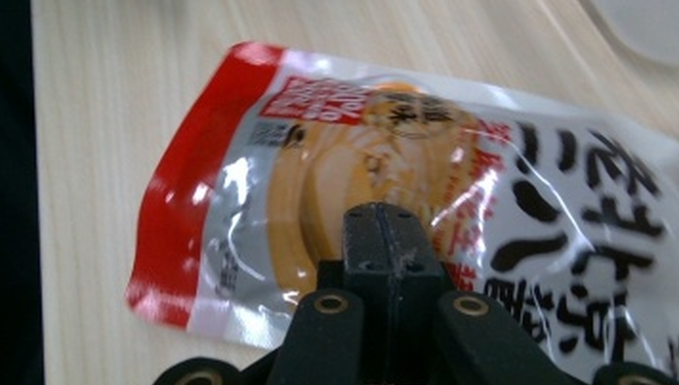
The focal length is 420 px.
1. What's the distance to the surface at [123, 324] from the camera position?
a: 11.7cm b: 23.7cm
a
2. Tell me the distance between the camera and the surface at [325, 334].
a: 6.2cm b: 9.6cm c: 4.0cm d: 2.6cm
a
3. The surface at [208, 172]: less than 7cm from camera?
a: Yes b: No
b
